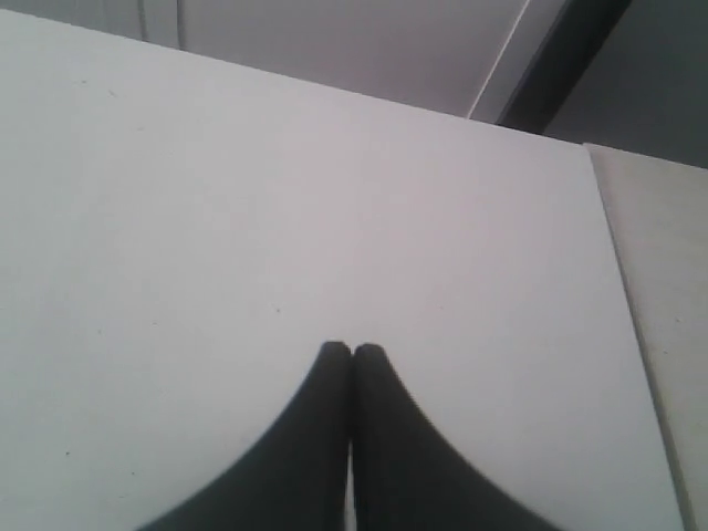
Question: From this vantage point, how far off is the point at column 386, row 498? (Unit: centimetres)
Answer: Approximately 6.5 cm.

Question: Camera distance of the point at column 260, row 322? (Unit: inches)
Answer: It's roughly 13.4 in from the lens.

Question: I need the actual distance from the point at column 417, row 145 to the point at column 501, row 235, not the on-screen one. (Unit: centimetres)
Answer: Around 10.5 cm, point to point.

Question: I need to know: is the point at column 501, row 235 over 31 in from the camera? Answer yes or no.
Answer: no

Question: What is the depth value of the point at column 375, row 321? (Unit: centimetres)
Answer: 35.9 cm, roughly.

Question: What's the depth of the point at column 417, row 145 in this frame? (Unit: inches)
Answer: 18.3 in from the camera.

